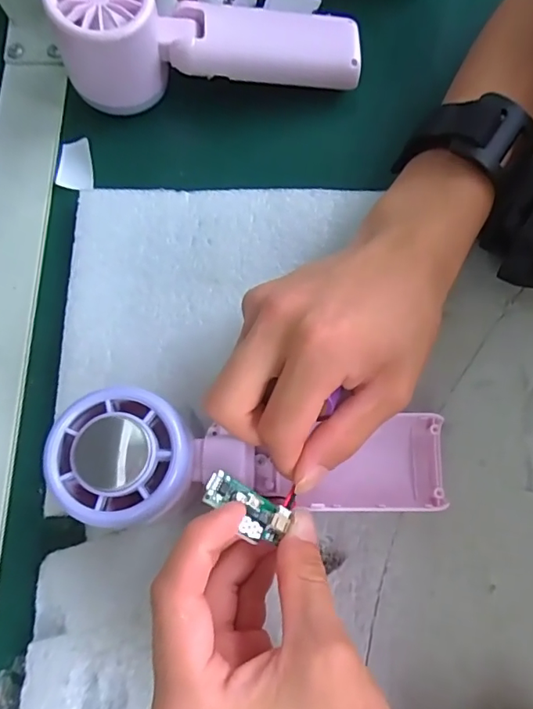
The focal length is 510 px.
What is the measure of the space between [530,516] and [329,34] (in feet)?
0.934

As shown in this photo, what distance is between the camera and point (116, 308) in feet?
0.917

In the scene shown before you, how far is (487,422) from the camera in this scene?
0.247 metres

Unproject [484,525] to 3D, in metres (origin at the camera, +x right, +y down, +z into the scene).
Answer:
(0.106, 0.083, 0.237)

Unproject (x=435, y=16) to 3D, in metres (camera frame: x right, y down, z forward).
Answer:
(0.106, -0.209, 0.325)

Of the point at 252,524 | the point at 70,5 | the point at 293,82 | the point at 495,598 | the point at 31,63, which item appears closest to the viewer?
the point at 252,524

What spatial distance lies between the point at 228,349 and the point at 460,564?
0.157 metres

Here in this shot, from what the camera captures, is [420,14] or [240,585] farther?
[420,14]

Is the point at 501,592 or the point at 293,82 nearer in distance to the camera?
the point at 501,592

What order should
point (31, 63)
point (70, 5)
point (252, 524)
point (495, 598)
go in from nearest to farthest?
point (252, 524) → point (495, 598) → point (70, 5) → point (31, 63)

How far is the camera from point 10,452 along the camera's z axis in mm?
278

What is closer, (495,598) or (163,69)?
(495,598)

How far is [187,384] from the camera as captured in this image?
0.270 metres

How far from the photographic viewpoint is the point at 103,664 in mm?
234

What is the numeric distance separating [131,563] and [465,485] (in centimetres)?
16.5

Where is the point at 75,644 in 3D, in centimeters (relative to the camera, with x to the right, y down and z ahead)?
(-8.8, 13.5, 23.8)

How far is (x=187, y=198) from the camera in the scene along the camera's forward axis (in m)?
0.294

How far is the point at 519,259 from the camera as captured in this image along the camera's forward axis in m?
0.239

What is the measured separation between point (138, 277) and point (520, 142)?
19.9cm

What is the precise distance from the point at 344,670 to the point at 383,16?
0.360m

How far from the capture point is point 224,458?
0.228 meters

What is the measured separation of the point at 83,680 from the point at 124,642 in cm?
2.3

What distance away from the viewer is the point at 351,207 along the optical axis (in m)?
0.284
